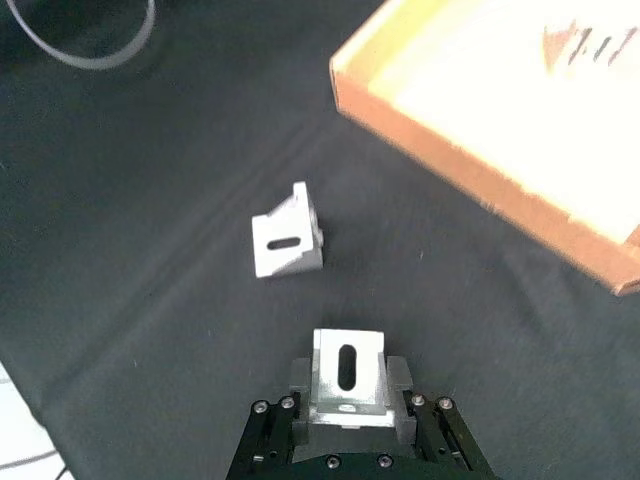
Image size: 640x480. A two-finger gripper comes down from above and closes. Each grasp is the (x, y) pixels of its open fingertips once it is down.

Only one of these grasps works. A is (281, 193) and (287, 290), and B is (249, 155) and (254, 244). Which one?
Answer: A

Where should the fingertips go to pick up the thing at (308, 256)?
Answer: [[249, 236], [346, 233]]

